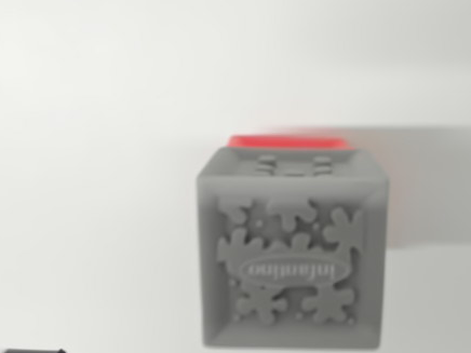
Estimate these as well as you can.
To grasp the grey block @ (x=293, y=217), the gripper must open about 5.3 cm.
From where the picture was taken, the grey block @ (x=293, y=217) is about 15.2 cm away.
